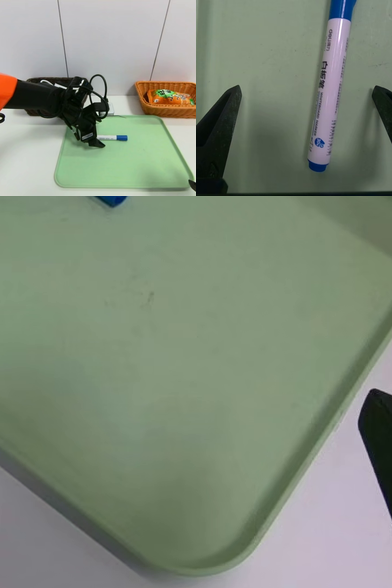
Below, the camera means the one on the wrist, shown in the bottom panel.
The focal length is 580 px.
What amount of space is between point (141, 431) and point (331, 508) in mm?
93

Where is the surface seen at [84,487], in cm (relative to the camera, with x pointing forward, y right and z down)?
(24.8, -4.9, 4.2)

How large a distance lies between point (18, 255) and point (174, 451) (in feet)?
0.43

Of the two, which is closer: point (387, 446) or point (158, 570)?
point (387, 446)

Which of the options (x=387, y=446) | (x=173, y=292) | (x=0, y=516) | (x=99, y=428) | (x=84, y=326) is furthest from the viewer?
(x=173, y=292)

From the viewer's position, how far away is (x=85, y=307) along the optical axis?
0.952 ft

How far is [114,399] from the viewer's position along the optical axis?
0.27 meters

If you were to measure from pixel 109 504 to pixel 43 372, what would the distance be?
71mm

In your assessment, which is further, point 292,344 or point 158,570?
point 292,344

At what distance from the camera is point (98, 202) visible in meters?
0.32

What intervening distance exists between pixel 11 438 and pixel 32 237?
0.12m

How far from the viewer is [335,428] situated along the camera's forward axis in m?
0.29

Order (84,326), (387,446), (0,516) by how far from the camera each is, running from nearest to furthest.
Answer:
1. (387,446)
2. (0,516)
3. (84,326)

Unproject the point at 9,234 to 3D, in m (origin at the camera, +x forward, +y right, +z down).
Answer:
(0.300, -0.098, -0.084)

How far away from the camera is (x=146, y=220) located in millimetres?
324

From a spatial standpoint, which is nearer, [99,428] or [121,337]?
[99,428]

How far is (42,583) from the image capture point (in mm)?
227

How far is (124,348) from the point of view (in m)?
0.28

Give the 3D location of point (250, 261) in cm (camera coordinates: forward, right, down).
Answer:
(32.7, 2.7, -7.0)

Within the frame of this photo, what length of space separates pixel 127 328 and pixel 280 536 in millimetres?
123

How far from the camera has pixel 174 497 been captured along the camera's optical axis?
0.26 m

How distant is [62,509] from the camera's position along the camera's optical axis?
0.792 feet

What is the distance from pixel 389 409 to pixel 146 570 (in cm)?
15.5
